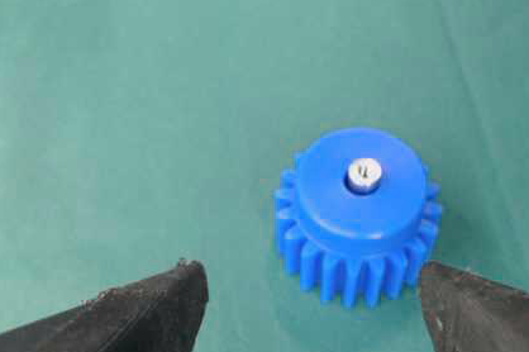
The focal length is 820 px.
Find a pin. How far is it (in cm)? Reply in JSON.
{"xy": [365, 171], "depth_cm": 30.1}
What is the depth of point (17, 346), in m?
0.102
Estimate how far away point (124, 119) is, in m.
0.369
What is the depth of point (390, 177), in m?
0.305
